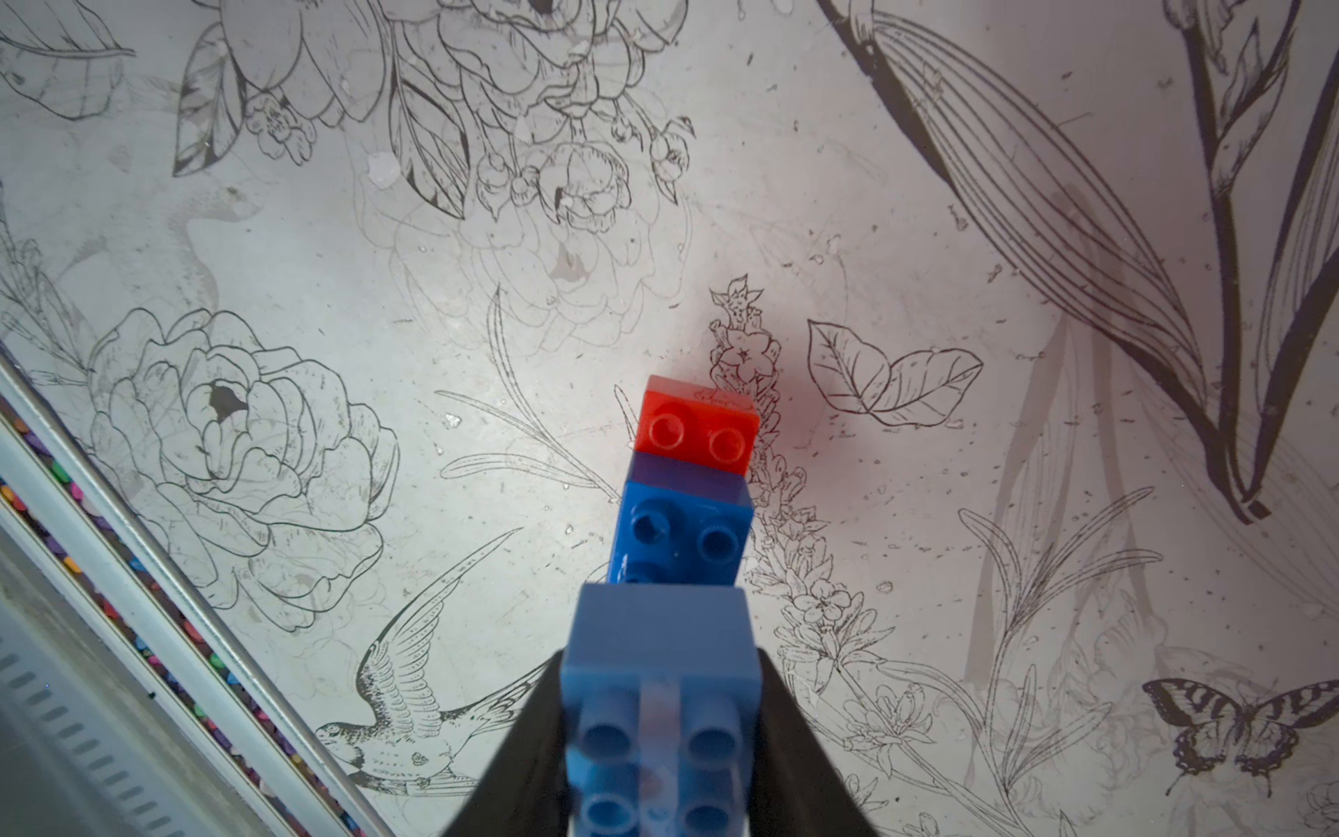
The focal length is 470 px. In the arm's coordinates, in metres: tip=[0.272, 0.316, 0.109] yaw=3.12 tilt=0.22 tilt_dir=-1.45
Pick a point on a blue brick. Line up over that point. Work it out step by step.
Blue brick: pixel (685, 513)
Spot straight below the gripper: (661, 679)
Offset right in the picture ≈ 0.005 m
Offset up in the picture ≈ 0.023 m
Picture right, in the arm's axes = (cos(yaw), sin(yaw)) = (cos(3.12), sin(3.12)) = (-1.000, 0.022)
Picture up, in the arm's axes = (-sin(yaw), cos(yaw)) = (-0.022, -1.000)
Move = offset right · picture right + offset up · picture up = 0.005 · (-1.000, 0.022) + 0.023 · (-0.022, -1.000) = (-0.006, -0.023) m
Goal = tip + move = (0.272, 0.316) + (-0.006, -0.023) = (0.266, 0.293) m
Distance to move = √((-0.006)² + (-0.023)²) = 0.024 m
Lined up to begin with (within 0.02 m)? 0.024 ≥ 0.02, so no
